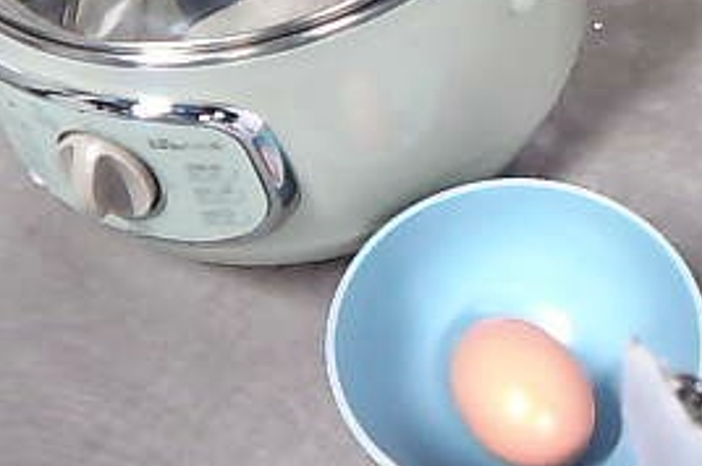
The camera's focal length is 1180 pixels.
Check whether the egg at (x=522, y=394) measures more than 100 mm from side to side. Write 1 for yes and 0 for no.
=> 0
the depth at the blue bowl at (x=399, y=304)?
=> The camera is 413 mm from the blue bowl at (x=399, y=304).
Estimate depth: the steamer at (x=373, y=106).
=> Looks like 388 mm.
